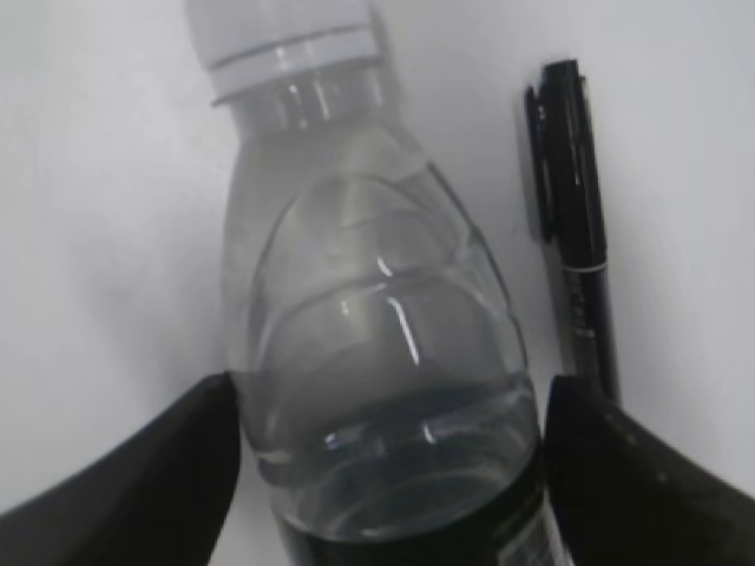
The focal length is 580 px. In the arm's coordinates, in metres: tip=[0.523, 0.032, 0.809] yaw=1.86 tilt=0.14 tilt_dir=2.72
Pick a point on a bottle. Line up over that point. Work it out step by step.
Bottle: pixel (378, 390)
Spot straight below the gripper: (390, 434)
Gap right in the picture ~ -0.004 m
Gap up in the picture ~ 0.016 m
Picture right, in the arm's axes = (cos(yaw), sin(yaw)) = (cos(1.86), sin(1.86)) = (-0.285, 0.958)
Picture up, in the arm's axes = (-sin(yaw), cos(yaw)) = (-0.958, -0.285)
Move = gap right * picture right + gap up * picture up = -0.004 * (-0.285, 0.958) + 0.016 * (-0.958, -0.285) = (-0.014, -0.008) m
New position = tip + move = (0.523, 0.032) + (-0.014, -0.008) = (0.509, 0.024) m
Length of the move = sqrt((-0.014)**2 + (-0.008)**2) = 0.016 m
Lined up before moving (within 0.02 m)? 0.016 < 0.02, so yes
